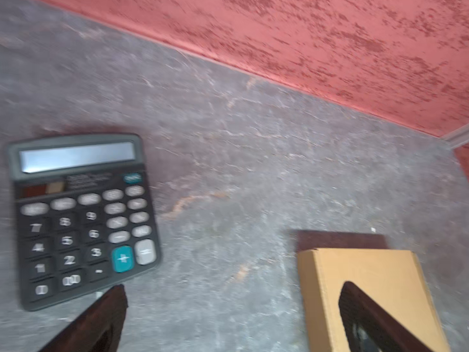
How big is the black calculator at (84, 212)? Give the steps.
True size ≈ 14.5 cm
Endpoints: (77, 135), (92, 291)
Size in pixels = √((92 - 77)² + (291 - 135)²) = 157 px
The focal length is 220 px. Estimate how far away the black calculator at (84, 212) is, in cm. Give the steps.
Depth = focal length × true size / size in pixels = 220 × 14.5 / 157 = 20.3 cm
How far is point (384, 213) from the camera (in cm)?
42.7
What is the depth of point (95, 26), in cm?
34.6
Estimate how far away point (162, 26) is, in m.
0.390
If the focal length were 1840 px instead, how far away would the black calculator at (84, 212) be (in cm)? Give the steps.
Depth = focal length × true size / size in pixels = 1840 × 14.5 / 157 = 169.9 cm
